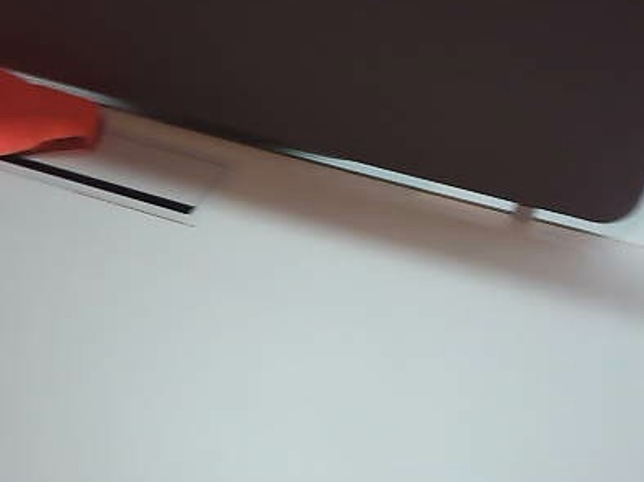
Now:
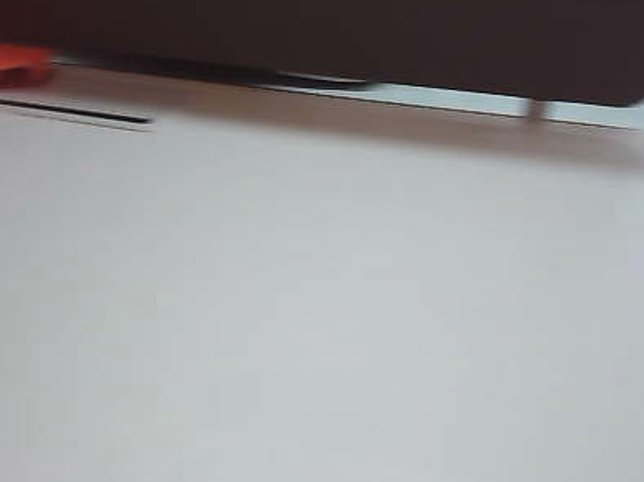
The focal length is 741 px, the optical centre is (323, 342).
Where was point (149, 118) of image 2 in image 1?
[193, 204]
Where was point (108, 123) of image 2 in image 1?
[157, 211]
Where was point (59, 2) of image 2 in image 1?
[108, 65]
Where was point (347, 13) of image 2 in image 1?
[368, 119]
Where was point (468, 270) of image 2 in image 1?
[441, 428]
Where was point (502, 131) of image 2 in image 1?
[492, 233]
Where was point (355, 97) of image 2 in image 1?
[366, 173]
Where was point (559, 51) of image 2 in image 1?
[549, 177]
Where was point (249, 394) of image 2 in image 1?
out of view
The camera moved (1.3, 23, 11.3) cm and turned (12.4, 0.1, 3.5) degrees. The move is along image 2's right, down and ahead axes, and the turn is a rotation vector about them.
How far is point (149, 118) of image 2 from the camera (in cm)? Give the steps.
Same point in image 1: (193, 204)
Lens distortion: small
With the camera's turn undone = (193, 204) rotated by (-12.4, -0.1, -3.5) degrees = (190, 374)
Parallax in y = 374 - 118 = 256 px
Pixels from centre = 374 - 342 = 32 px
Depth = (focal length · move down - pixels from centre · move ahead) / parallax = (741 · 23 - 32 · 11.3) / 256 = (17043 - 361.6) / 256 = 16681.4 / 256 = 65.2 cm
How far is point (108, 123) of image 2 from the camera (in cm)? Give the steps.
Same point in image 1: (157, 211)
Lens distortion: small
With the camera's turn undone = (157, 211) rotated by (-12.4, -0.1, -3.5) degrees = (155, 383)
Parallax in y = 383 - 123 = 260 px
Pixels from centre = 383 - 342 = 41 px
Depth = (focal length · move down - pixels from centre · move ahead) / parallax = (741 · 23 - 41 · 11.3) / 260 = (17043 - 463.3) / 260 = 16579.7 / 260 = 63.8 cm
